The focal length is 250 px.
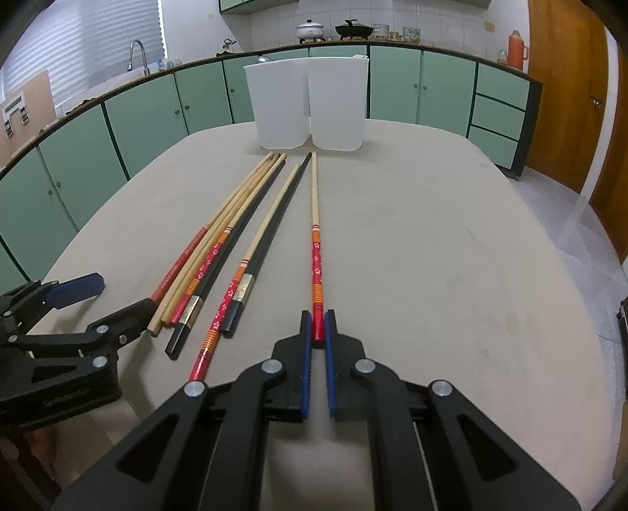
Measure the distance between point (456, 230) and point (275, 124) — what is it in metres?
0.247

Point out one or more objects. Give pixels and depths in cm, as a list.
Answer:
- red-handled chopstick [314, 219]: 18.9 cm

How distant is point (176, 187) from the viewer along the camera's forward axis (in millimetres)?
262

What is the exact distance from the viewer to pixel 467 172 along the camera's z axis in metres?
0.248

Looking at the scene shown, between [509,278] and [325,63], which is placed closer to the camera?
[509,278]

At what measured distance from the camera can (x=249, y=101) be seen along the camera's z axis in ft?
5.593

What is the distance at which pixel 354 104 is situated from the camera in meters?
0.251

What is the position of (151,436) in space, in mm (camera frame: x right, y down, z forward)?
(-46, 50, 44)

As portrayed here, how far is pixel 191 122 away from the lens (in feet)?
4.297

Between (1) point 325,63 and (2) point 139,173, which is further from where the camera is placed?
(2) point 139,173

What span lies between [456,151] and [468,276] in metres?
0.254

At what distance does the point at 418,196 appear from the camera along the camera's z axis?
0.210m

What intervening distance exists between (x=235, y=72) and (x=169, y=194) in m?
1.832

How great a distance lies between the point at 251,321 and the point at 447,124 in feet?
5.793

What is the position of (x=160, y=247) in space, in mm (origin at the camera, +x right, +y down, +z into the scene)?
(-132, -7, 184)

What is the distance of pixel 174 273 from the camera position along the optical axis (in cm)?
15.8

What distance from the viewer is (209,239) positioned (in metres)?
0.182
